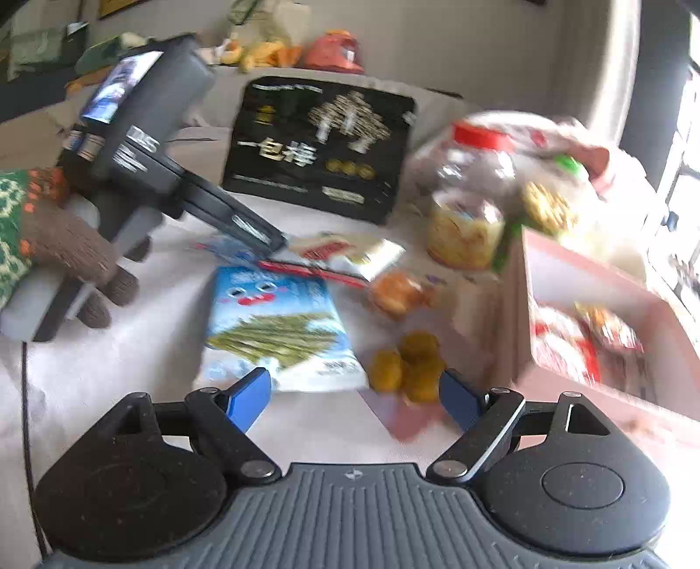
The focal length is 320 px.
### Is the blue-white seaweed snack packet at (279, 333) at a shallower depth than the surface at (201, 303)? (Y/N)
Y.

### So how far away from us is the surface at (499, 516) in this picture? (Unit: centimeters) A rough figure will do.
~4 cm.

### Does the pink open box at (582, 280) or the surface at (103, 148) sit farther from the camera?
The pink open box at (582, 280).

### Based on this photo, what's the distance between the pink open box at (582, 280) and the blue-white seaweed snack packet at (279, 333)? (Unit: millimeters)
~285 mm.

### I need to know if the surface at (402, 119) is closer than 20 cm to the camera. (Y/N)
N.

